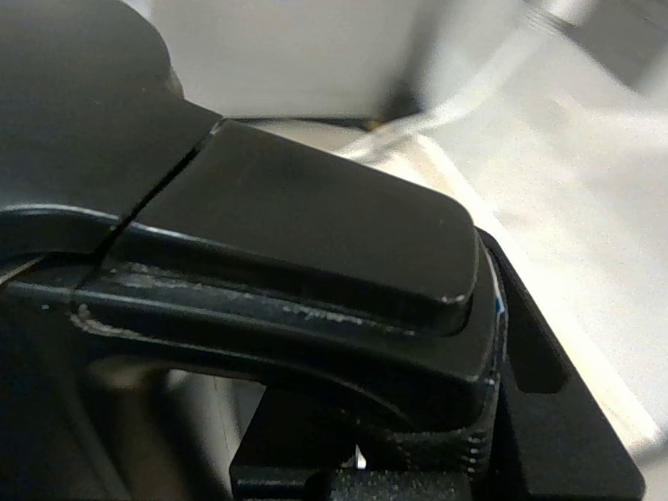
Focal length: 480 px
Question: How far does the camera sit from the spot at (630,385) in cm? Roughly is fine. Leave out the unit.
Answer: 48

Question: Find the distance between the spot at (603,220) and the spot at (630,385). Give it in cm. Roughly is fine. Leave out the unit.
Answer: 18

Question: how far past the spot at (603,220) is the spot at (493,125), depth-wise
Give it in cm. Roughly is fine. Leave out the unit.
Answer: 9

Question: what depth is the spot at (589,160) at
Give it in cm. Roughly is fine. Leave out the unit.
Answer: 47

